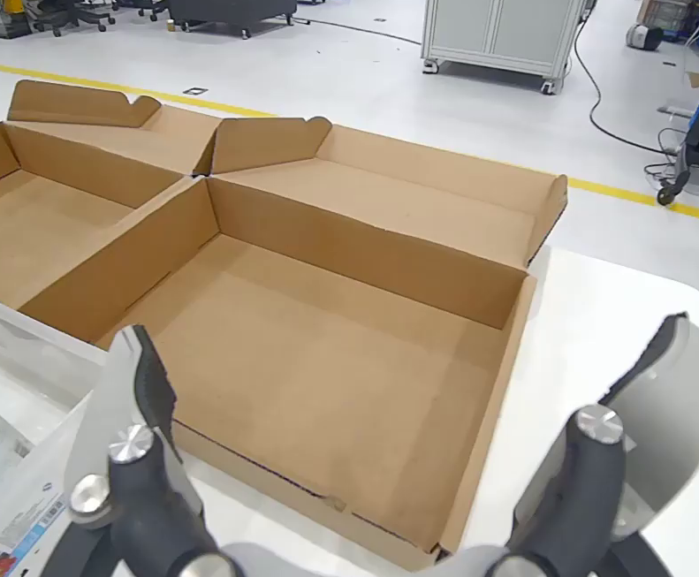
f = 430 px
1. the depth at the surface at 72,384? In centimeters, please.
28.9cm
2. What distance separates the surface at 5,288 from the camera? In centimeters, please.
41.2cm
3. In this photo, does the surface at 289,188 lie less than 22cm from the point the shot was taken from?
no
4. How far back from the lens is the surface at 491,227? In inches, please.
16.3in
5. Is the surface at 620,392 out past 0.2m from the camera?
no
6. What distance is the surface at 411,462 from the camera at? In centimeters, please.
28.3cm
